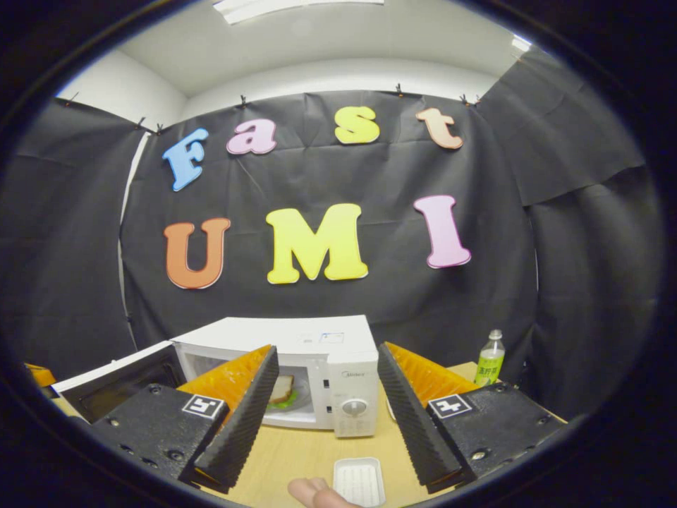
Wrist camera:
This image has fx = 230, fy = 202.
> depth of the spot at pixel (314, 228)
The camera is 77.3 centimetres from the spot at pixel (314, 228).
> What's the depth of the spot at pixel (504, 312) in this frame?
It's roughly 65.9 centimetres from the lens.
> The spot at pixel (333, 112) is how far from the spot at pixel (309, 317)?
Just about 98.4 centimetres.
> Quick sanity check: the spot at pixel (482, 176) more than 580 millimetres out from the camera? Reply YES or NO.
YES
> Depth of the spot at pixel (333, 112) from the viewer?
83.3 centimetres.
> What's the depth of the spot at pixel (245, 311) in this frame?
The camera is 71.0 centimetres from the spot at pixel (245, 311).
